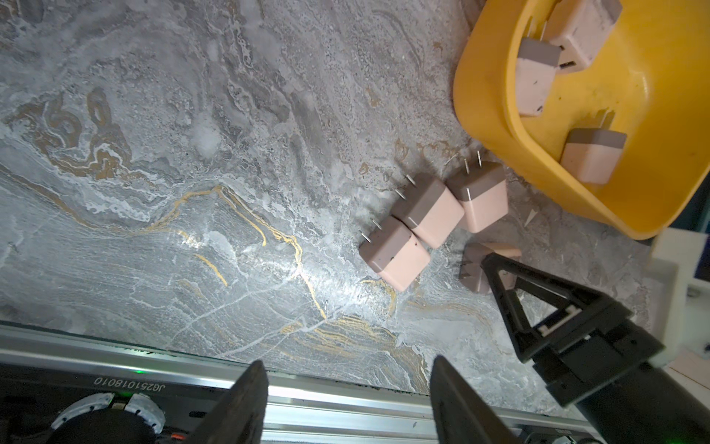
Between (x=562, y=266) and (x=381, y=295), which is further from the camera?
(x=562, y=266)

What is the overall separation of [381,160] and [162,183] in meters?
0.15

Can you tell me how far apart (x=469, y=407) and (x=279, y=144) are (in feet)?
0.54

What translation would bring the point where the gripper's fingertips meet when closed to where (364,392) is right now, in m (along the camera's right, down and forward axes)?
(0.016, 0.108, 0.161)

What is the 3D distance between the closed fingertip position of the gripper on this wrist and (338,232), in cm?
11.7

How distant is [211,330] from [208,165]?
118 millimetres

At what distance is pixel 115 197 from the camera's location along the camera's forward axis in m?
0.15

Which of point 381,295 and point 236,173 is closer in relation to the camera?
point 236,173

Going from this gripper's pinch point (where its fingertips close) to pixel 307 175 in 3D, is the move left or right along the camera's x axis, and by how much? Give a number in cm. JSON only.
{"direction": "left", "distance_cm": 3.1}

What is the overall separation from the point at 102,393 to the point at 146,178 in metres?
0.15

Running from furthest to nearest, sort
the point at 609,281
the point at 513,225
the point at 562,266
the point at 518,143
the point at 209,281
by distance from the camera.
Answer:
the point at 609,281 → the point at 562,266 → the point at 513,225 → the point at 209,281 → the point at 518,143

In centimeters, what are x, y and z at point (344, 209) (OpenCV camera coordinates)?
(-0.4, -1.3, 19.8)

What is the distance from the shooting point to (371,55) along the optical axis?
0.17 meters

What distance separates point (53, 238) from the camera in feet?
0.49

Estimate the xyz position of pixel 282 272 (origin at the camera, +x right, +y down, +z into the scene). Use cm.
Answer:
(-5.2, 3.3, 19.7)

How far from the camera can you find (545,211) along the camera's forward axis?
26.2cm

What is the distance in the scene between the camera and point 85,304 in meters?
0.17

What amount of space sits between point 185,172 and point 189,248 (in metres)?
0.05

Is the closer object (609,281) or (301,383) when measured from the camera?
(301,383)

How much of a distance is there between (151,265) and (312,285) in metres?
0.11

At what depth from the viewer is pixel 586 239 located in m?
0.29

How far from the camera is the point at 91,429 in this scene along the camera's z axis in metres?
0.17

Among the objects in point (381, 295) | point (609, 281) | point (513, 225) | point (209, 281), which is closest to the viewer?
point (209, 281)

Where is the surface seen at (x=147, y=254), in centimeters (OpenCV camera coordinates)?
(-13.5, 1.7, 16.7)

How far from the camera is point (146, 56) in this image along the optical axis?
0.461 ft

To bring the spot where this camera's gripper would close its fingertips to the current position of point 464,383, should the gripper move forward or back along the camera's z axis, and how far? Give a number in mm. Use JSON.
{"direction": "back", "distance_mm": 18}

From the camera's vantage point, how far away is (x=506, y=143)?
17.5 centimetres
